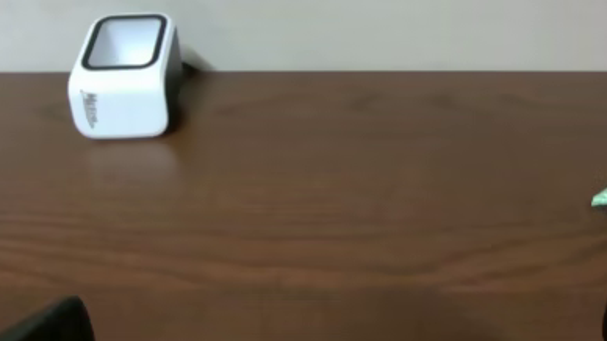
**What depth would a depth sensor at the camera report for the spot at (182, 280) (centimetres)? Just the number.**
34.0

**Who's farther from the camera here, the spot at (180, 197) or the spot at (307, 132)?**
spot at (307, 132)

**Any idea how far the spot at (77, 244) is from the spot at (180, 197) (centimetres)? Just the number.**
8.1

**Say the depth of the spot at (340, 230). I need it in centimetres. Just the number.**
37.2

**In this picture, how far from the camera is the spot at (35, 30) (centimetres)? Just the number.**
59.7

